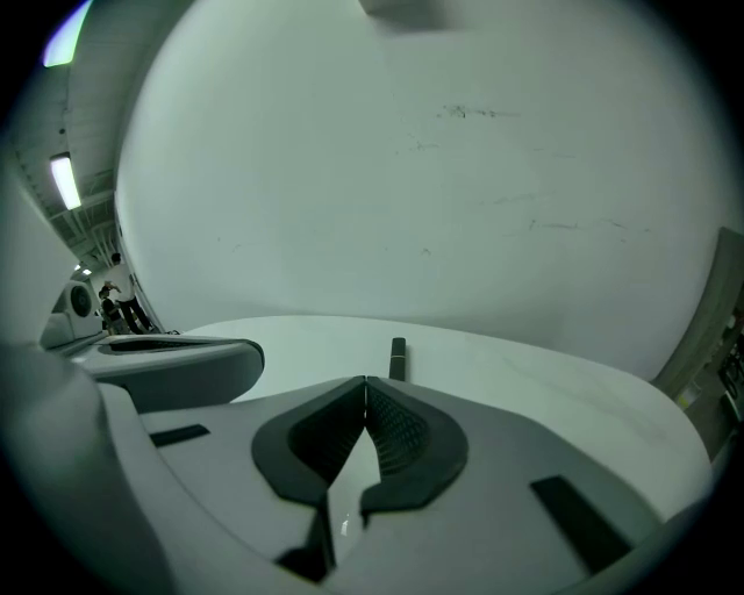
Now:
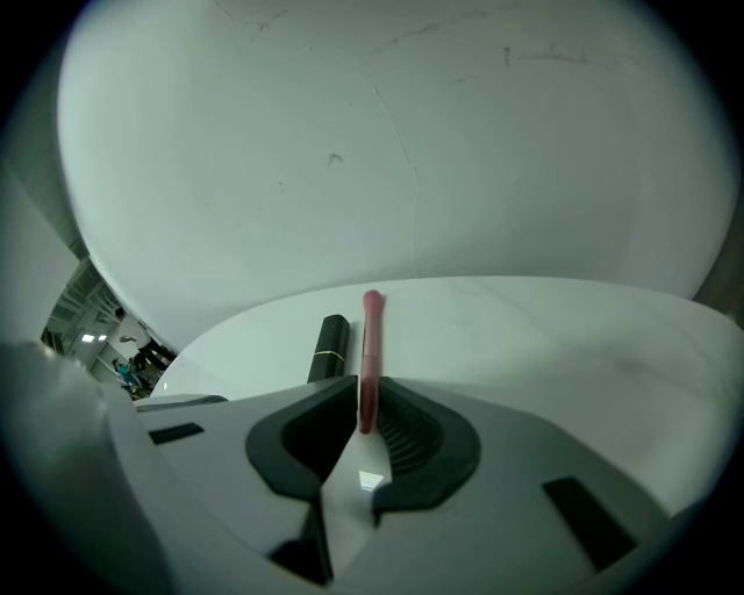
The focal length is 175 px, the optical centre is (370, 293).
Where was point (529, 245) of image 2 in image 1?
[511, 324]
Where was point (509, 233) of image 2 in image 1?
[501, 315]
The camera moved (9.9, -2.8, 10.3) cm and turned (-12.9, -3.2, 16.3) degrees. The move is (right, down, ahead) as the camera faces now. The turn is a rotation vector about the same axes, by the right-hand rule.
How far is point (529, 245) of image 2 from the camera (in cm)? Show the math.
Same point in image 1: (511, 324)
Lens distortion: too large to triangulate
Depth by eye: about 13.9 cm
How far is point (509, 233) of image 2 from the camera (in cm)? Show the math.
Same point in image 1: (501, 315)
Lens distortion: too large to triangulate
Depth by eye: about 13.6 cm
